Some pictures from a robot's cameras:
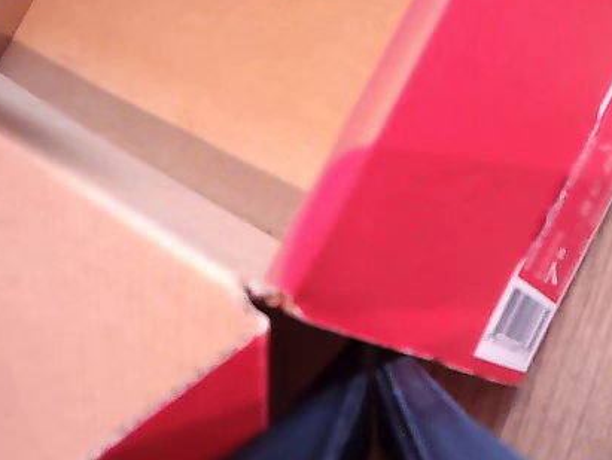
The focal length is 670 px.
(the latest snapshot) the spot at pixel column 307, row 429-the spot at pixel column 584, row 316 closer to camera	spot at pixel column 307, row 429
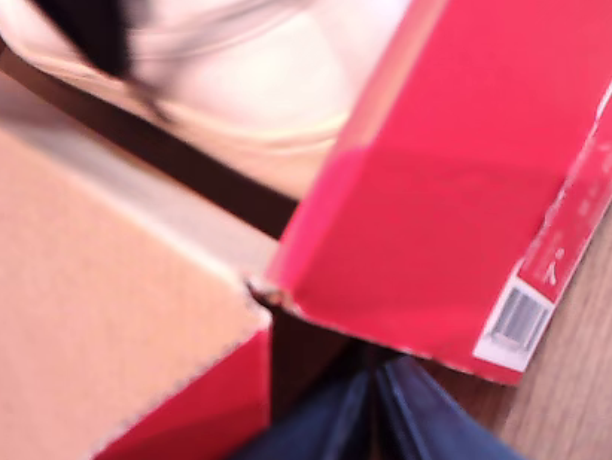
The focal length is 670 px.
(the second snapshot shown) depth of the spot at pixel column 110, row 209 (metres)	0.115
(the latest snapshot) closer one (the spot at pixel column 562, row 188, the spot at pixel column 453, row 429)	spot at pixel column 453, row 429
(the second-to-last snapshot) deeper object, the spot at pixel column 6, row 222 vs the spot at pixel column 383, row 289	spot at pixel column 6, row 222
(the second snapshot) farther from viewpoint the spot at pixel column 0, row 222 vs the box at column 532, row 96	spot at pixel column 0, row 222
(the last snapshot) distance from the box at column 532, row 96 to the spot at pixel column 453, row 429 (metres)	0.057
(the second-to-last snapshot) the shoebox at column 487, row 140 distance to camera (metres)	0.104
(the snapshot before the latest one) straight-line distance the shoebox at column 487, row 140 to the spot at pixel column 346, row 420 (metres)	0.048
